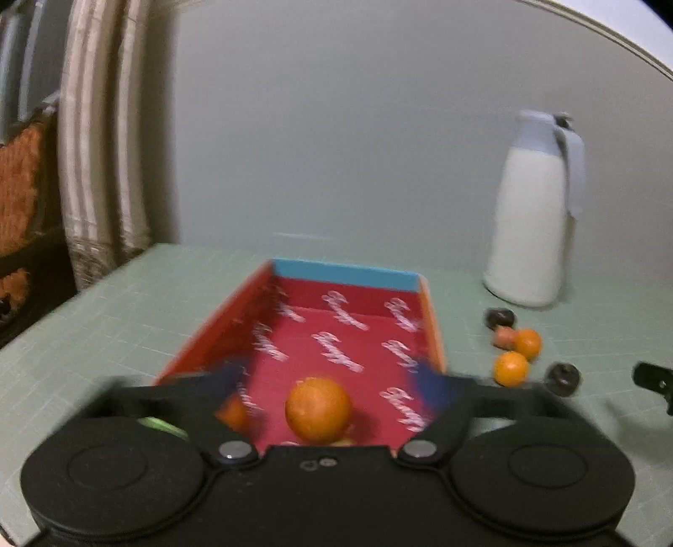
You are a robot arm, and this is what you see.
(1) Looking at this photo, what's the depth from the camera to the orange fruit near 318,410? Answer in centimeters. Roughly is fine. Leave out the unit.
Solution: 17
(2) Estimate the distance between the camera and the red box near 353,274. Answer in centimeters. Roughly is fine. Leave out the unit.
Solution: 33
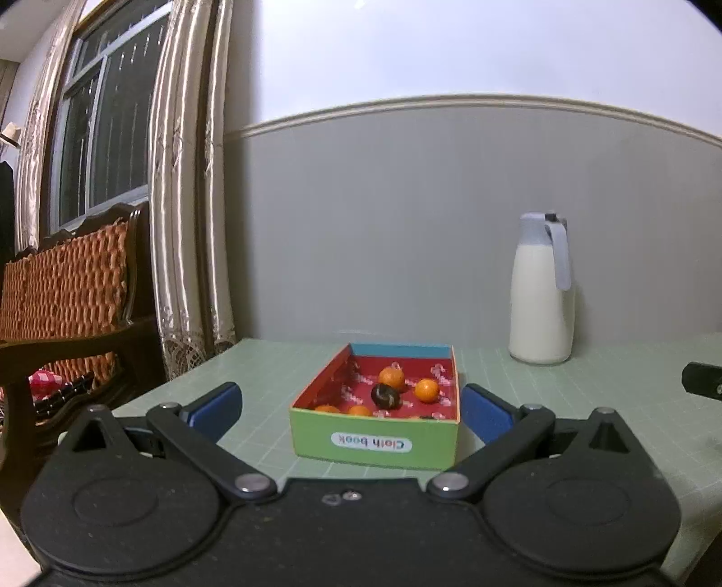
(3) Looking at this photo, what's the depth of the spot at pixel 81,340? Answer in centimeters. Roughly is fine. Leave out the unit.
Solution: 54
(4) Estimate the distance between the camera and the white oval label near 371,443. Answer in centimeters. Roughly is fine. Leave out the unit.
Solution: 30
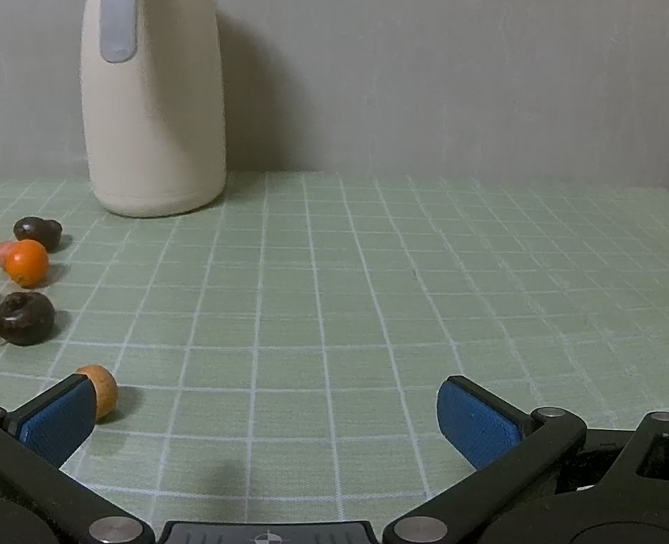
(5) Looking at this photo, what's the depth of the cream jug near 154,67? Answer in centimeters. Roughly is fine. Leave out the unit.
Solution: 37
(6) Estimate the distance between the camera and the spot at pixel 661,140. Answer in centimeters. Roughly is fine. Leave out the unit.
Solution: 59
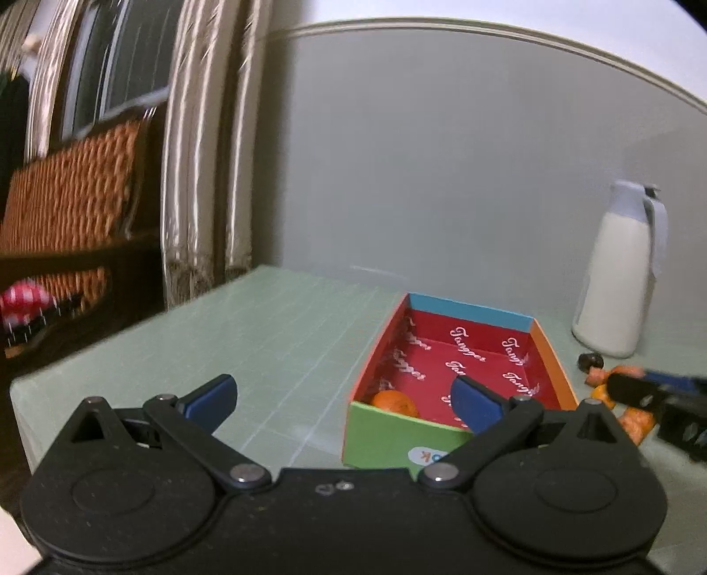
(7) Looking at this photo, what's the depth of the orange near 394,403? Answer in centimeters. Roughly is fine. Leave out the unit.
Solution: 22
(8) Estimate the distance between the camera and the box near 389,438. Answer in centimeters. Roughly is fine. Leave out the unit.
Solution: 19
